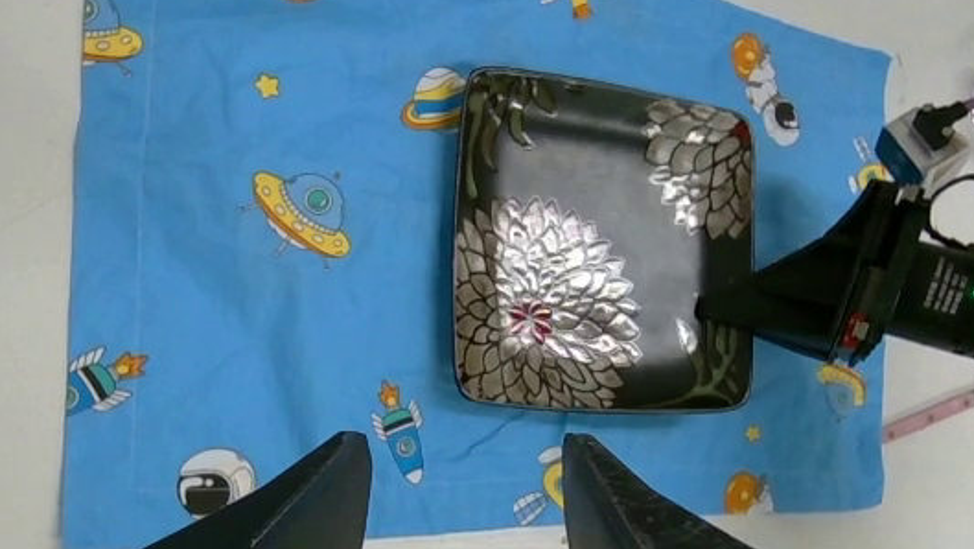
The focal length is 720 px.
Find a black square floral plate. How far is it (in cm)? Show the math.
Position in the image: (604, 199)
Edge pixels: (602, 410), (606, 86)
Span in the image = sqrt((606 - 602)^2 + (410 - 86)^2) = 324 px
Actual span: about 19.3 cm
Distance = focal length * actual span / span in the image = 720 * 19.3 / 324 = 42.9 cm
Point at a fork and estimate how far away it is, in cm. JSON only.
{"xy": [952, 404], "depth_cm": 58.8}
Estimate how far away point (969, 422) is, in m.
0.599
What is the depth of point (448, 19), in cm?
40.8
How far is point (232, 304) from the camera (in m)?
0.355
